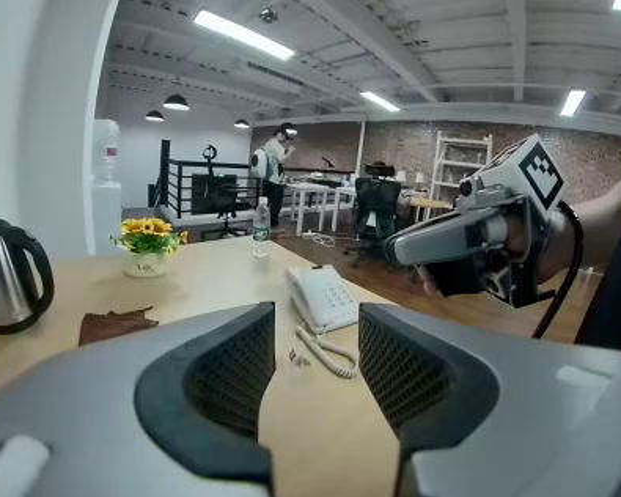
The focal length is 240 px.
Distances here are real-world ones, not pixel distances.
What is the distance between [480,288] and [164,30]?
3.759 meters

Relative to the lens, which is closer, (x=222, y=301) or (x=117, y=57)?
(x=222, y=301)

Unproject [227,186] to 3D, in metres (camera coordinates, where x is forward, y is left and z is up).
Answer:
(2.839, 1.066, 0.762)

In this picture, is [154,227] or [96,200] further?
[96,200]

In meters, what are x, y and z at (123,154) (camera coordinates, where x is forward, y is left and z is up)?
(4.178, 4.203, 1.873)

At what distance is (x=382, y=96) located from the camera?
375.9cm

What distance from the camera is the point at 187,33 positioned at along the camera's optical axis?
2.094 meters

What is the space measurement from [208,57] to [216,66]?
1.510 feet

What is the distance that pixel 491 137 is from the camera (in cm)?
339.4

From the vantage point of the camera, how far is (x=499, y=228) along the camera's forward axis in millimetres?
179

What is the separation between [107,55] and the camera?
2445 mm

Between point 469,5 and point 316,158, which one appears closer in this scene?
point 469,5

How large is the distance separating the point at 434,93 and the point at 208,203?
174.70 inches

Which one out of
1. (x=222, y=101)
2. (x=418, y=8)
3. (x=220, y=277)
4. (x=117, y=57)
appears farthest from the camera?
(x=222, y=101)

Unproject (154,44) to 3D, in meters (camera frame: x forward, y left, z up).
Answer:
(2.678, 2.778, 3.355)

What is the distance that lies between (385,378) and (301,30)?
3784 millimetres

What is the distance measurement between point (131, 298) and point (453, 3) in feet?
10.883

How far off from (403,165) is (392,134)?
2.428 ft

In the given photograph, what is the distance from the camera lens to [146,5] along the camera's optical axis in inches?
62.21

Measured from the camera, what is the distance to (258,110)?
4.703 metres

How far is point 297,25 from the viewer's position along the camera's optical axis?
89.36 inches

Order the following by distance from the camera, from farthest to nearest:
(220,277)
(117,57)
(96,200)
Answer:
(117,57)
(96,200)
(220,277)

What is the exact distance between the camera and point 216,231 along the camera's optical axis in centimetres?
285.8
